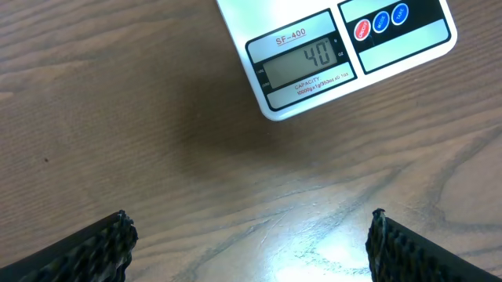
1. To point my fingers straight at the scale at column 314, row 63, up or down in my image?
Up in the wrist-cam view.
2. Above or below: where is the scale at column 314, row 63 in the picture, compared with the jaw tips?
In the picture, the scale at column 314, row 63 is above the jaw tips.
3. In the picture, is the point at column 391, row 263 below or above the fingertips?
The point at column 391, row 263 appears below the fingertips in the picture.
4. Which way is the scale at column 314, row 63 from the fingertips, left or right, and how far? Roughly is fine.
5 centimeters to the right.
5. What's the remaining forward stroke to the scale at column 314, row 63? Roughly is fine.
12 centimeters in the pointing direction.
